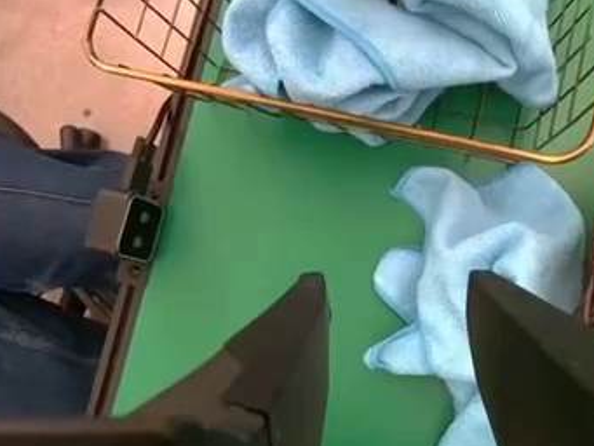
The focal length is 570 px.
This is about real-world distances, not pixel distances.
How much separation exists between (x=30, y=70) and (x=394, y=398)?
1475mm

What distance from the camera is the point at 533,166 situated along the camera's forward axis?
375 mm

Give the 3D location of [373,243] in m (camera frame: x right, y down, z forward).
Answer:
(0.057, 0.014, 0.409)

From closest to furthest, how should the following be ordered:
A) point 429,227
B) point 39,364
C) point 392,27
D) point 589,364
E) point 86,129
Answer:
point 589,364 < point 392,27 < point 429,227 < point 39,364 < point 86,129

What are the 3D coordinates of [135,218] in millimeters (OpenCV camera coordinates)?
(-111, -3, 401)

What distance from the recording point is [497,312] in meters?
0.085

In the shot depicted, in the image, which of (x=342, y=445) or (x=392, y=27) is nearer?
(x=392, y=27)

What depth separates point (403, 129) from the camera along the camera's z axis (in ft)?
0.966

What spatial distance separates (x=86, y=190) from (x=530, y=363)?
1.945 ft

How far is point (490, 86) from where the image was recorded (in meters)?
0.408

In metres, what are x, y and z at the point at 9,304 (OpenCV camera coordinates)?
(-0.304, 0.086, 0.623)

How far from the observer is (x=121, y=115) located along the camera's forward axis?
1444 mm

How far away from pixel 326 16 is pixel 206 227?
0.650 feet

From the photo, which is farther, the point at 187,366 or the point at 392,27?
the point at 187,366

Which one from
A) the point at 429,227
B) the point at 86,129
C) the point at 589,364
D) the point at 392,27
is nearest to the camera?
the point at 589,364

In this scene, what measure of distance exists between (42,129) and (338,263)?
1.301 metres

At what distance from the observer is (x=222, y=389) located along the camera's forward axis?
6.4 cm

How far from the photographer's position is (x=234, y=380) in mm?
66

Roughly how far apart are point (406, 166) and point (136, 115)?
1149mm

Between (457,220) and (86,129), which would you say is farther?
(86,129)

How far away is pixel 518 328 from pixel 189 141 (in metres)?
0.402

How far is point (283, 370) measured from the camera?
0.223 ft

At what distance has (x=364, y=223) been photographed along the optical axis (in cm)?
41.3
